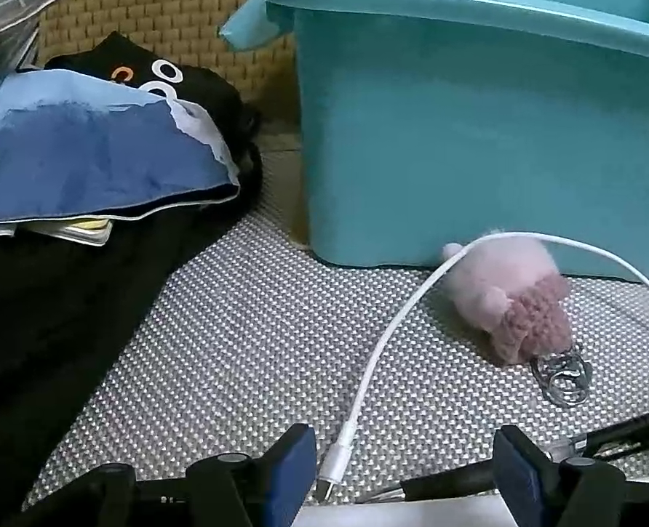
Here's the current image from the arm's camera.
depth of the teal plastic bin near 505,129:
22cm
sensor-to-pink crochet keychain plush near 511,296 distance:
22cm
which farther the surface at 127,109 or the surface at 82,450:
The surface at 127,109
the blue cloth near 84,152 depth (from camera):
28cm
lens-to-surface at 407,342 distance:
25cm
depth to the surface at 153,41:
43cm
